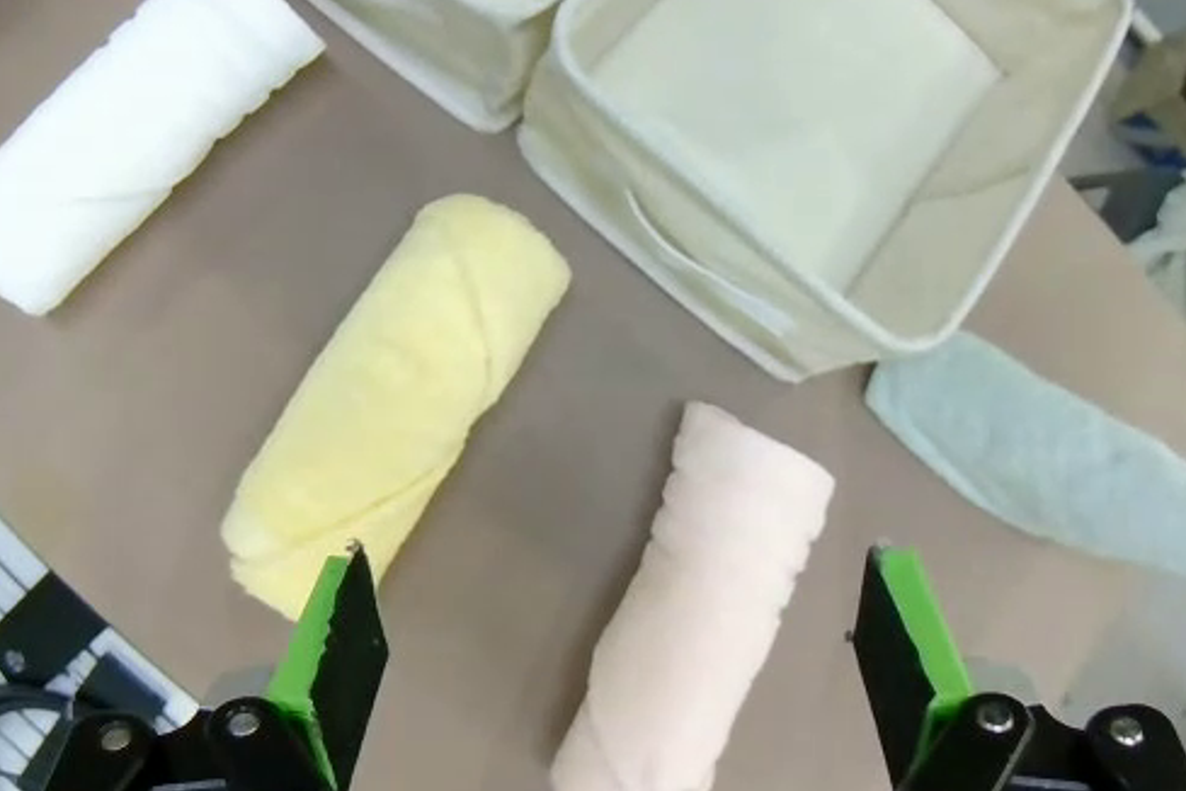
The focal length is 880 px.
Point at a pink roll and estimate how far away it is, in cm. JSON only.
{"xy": [694, 617], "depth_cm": 41.1}
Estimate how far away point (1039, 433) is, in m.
0.43
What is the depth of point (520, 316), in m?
0.41
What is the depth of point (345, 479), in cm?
38.6
